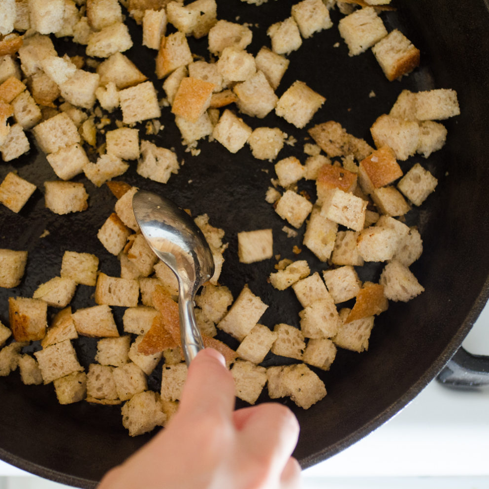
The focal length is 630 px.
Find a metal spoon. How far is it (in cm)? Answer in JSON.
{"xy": [177, 256], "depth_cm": 28.3}
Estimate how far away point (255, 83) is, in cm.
30.7
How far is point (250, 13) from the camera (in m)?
0.32
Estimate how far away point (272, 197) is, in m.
0.31
